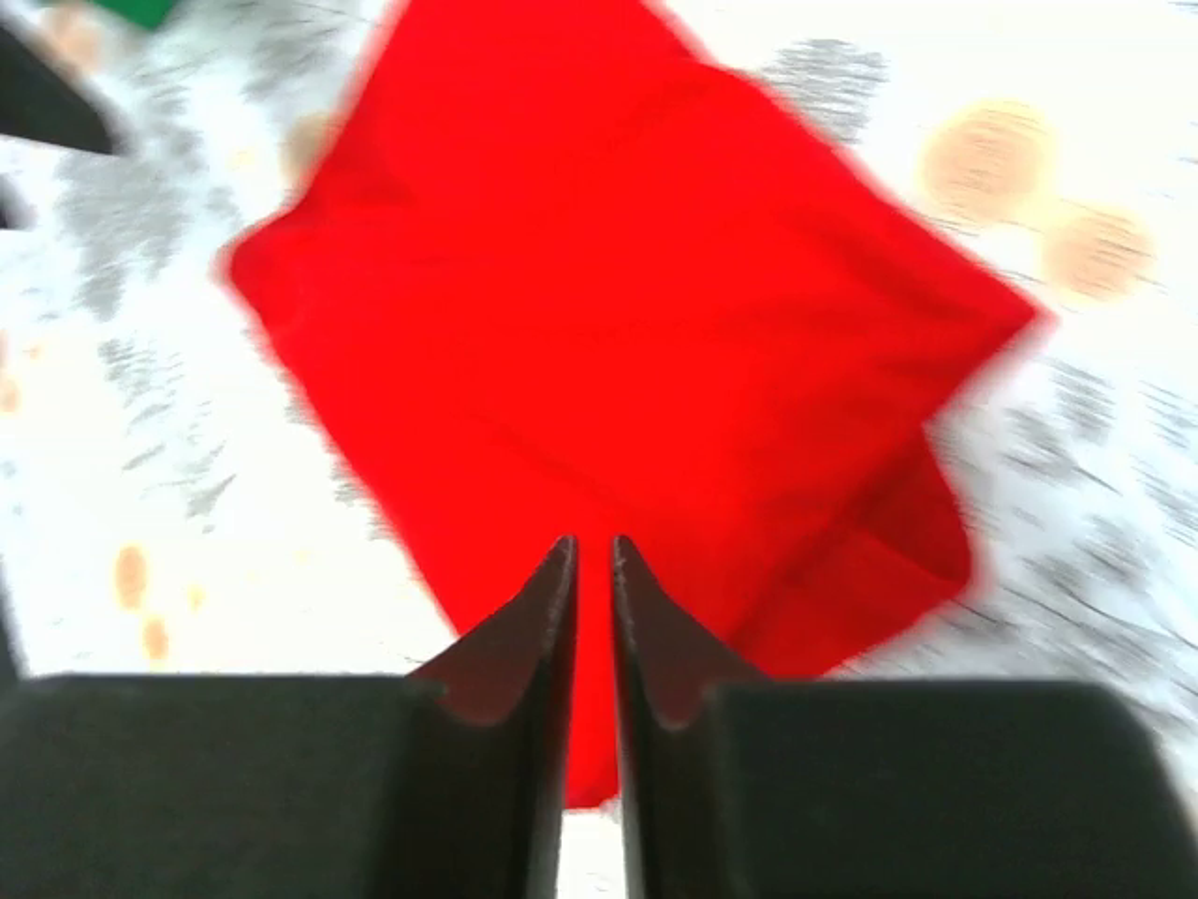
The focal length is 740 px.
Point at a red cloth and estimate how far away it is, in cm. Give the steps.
Pixel: (571, 291)
Edge pixels: (378, 498), (860, 182)
Span in the image = √((860 - 378)² + (498 - 182)²) = 576 px
Real span ≈ 19.6 cm
Distance = focal length · real span / span in the image = 740 · 19.6 / 576 = 25.2 cm
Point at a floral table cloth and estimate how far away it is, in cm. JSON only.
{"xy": [189, 529], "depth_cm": 36.5}
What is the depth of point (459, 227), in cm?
26.7
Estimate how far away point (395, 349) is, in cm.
27.4
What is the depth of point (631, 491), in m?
0.24
